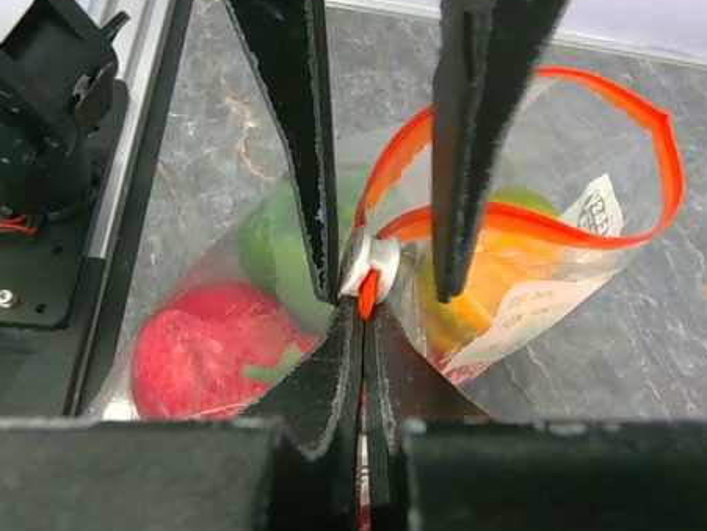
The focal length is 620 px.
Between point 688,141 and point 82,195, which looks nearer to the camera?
point 82,195

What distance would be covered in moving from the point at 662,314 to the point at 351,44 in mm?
345

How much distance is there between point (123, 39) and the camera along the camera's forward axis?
49.4cm

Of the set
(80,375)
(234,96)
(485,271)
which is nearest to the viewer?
(485,271)

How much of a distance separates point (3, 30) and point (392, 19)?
0.37 m

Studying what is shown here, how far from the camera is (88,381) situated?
0.37 m

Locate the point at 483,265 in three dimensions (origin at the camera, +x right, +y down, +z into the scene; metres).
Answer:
(0.041, 0.000, 0.191)

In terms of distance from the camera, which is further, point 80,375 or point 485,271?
point 80,375

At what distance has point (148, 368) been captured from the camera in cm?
23.6

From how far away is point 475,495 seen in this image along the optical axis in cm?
3.2

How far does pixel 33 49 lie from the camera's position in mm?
299

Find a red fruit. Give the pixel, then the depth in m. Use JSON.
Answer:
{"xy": [204, 353], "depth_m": 0.232}

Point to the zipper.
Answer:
(667,157)

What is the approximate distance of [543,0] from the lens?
0.10 metres

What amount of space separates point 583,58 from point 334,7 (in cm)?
25.1

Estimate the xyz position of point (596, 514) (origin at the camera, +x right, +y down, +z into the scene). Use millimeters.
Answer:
(12, 13, 31)

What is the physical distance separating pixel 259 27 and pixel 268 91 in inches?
0.44

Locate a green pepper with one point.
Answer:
(275,235)

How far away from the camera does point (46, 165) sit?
0.35 meters

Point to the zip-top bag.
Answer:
[565, 267]

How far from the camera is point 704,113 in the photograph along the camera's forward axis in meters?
0.58
